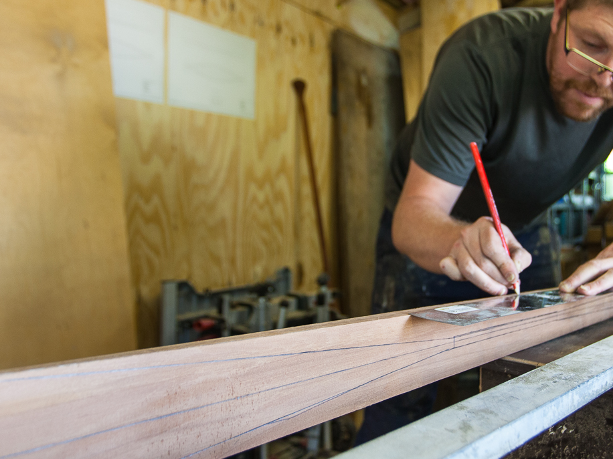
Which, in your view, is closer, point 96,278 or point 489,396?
point 489,396

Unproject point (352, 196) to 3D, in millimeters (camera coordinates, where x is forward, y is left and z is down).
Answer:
(3592, -316, -224)

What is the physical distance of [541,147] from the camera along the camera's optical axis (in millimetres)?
1471

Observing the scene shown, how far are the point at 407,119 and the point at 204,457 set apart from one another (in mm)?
3710

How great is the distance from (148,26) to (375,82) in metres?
1.80

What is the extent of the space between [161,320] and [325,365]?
6.63ft

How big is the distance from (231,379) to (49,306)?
4.95 feet

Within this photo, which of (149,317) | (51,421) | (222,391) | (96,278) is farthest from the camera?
(149,317)

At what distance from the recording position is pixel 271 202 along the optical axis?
3.18 metres

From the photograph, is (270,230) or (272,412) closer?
(272,412)

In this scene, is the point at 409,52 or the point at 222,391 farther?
the point at 409,52

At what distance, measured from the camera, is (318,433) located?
7.90 ft

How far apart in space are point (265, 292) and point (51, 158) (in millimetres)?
1258

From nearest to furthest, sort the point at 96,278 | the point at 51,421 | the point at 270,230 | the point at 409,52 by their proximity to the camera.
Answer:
the point at 51,421 → the point at 96,278 → the point at 270,230 → the point at 409,52

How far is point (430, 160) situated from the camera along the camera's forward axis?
1.35 meters

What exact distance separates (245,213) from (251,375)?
2.49 metres

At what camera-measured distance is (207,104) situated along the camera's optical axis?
284cm

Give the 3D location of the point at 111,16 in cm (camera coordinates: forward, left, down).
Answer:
(243, 82, -91)

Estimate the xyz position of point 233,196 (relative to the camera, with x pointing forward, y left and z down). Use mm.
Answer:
(2969, 383, -176)

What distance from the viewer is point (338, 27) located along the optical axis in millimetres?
3713

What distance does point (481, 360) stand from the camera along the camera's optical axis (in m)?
0.80

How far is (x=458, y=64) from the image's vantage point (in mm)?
1415

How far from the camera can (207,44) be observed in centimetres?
283
